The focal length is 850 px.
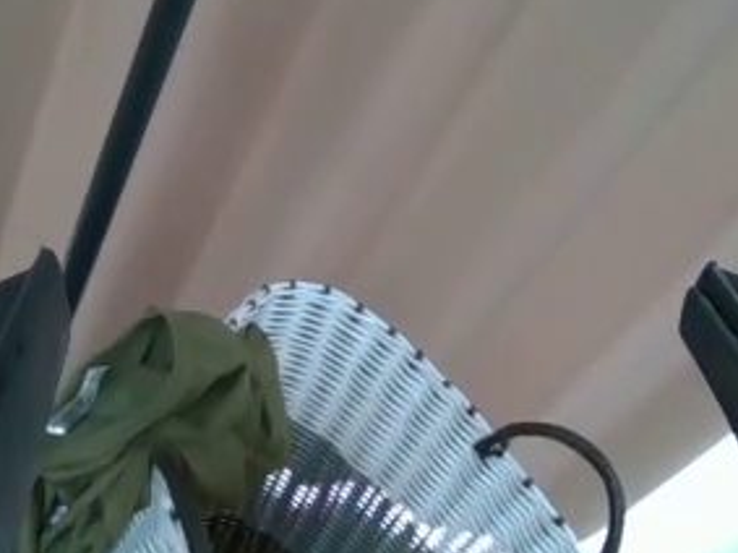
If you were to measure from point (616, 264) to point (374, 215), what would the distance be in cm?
31.4

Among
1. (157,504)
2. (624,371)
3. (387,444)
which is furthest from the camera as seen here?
(624,371)

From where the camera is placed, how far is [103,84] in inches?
29.94

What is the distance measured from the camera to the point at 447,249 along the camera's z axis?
0.988 metres

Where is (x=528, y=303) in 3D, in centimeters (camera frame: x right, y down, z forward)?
(19.7, 3.6, 106.9)

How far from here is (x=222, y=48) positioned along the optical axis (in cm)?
75.4

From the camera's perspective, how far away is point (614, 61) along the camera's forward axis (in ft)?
2.704

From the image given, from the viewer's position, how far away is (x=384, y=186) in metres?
0.906

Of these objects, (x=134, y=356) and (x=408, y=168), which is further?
(x=408, y=168)

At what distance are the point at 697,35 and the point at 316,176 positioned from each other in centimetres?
38.3

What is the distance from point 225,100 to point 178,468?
41.9 centimetres

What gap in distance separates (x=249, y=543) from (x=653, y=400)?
1.826 ft

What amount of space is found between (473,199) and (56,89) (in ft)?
1.444

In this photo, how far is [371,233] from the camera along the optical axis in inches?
37.34

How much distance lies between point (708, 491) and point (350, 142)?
64.9 centimetres

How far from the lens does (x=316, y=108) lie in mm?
819

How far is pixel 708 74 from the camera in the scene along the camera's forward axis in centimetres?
85.0

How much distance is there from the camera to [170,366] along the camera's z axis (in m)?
0.480

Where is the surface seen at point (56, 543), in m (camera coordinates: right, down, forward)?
(-0.189, 0.162, 0.492)

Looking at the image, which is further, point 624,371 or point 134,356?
point 624,371

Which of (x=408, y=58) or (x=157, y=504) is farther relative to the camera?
(x=408, y=58)

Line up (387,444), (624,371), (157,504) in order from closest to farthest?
1. (157,504)
2. (387,444)
3. (624,371)

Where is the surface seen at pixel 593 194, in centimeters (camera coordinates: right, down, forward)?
(24.4, -8.8, 95.0)
